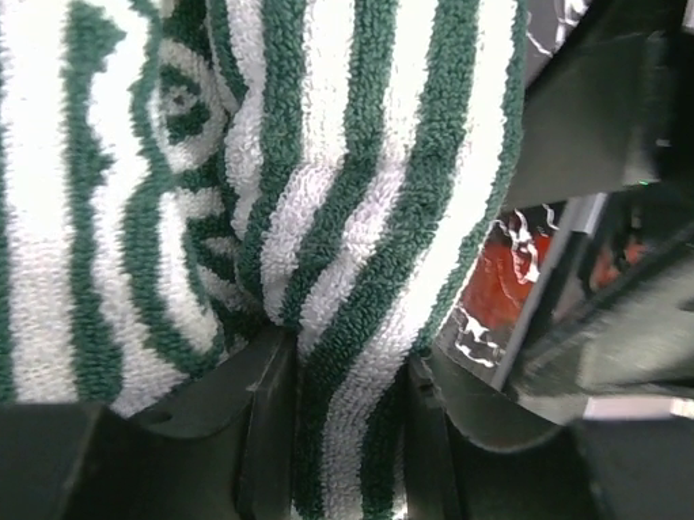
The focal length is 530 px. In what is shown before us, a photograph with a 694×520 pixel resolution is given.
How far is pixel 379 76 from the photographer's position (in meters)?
0.101

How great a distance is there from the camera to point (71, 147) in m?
0.103

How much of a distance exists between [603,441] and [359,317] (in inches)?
2.97

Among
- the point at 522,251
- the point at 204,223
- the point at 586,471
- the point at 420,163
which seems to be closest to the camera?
the point at 586,471

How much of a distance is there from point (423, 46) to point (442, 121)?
0.047 ft

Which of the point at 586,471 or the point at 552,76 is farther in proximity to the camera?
the point at 552,76

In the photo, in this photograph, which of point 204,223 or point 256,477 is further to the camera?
point 204,223

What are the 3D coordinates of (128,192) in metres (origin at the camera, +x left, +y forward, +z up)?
(0.045, 0.110, 0.014)

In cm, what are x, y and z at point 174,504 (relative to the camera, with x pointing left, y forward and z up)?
(1.8, 5.4, -2.5)

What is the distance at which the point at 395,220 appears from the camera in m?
0.107

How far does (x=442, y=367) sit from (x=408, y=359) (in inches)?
0.49

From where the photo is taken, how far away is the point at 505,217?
0.269 meters

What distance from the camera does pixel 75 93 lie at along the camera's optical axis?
102mm

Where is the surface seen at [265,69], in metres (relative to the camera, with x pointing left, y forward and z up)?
(0.016, 0.104, 0.038)

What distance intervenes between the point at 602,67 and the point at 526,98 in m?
0.023

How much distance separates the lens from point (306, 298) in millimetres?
117

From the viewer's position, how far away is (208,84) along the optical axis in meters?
0.127

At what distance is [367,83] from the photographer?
10.2 cm

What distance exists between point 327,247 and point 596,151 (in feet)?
0.362

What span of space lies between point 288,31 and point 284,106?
0.014 m

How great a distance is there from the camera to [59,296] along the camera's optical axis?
104 millimetres

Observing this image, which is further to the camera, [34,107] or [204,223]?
[204,223]

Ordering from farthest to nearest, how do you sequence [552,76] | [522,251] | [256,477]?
[522,251]
[552,76]
[256,477]
